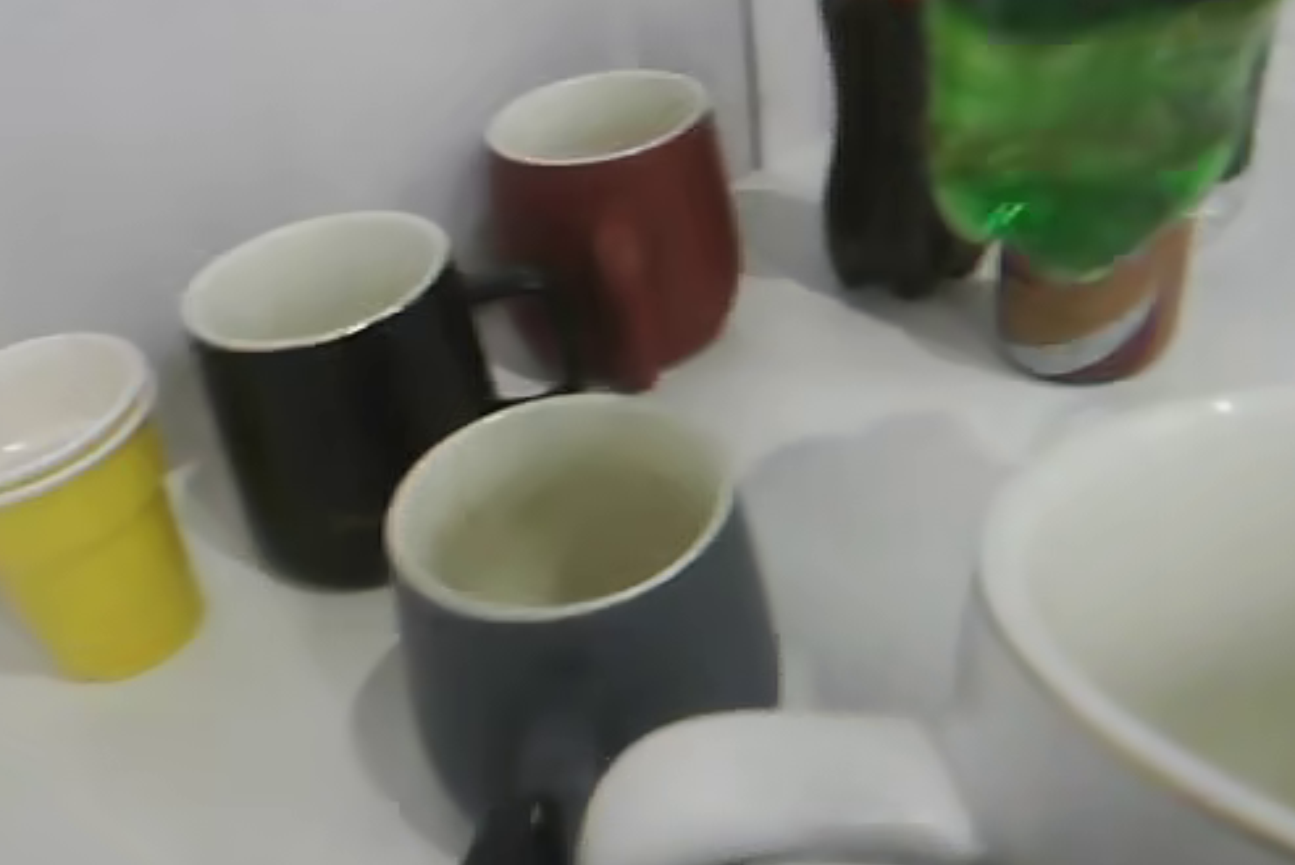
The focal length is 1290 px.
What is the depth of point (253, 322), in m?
0.404
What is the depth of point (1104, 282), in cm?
40.0
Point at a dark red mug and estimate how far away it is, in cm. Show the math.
Position in the image: (621, 211)
Edges: (493, 256), (733, 208)
Size in pixels = √((733 − 493)² + (256 − 208)²) = 245 px
True size ≈ 8.8 cm
Distance = focal length × true size ÷ size in pixels = 1290 × 8.8 ÷ 245 = 46.3 cm
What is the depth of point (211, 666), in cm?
39.0
